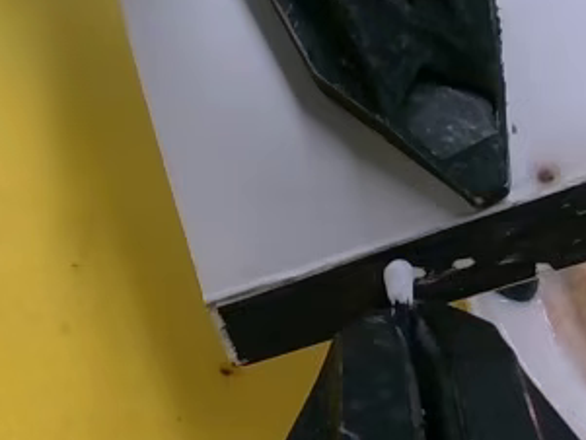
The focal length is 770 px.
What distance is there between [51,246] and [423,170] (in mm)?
98

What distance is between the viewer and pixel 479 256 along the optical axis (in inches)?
4.15

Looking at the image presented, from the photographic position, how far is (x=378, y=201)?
0.106 m

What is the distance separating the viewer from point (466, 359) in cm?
7.6

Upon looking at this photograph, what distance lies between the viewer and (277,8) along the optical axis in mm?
115

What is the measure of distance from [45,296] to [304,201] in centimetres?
8.0

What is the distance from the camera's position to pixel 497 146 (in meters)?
0.102

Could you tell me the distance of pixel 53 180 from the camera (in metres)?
0.182

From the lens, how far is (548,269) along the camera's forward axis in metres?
0.107

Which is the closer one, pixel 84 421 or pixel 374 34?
pixel 374 34

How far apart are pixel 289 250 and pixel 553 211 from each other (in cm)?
3.7

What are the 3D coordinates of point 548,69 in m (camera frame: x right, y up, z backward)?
(0.036, 0.021, -0.107)

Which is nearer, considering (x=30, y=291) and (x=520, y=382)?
(x=520, y=382)

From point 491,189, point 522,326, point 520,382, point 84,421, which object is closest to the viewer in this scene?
point 520,382

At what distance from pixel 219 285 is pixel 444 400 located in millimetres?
45

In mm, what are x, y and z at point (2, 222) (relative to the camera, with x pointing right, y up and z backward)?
(-63, -1, -172)

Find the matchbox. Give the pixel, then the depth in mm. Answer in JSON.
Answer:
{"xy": [285, 185], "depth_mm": 110}

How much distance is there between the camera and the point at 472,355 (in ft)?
0.252
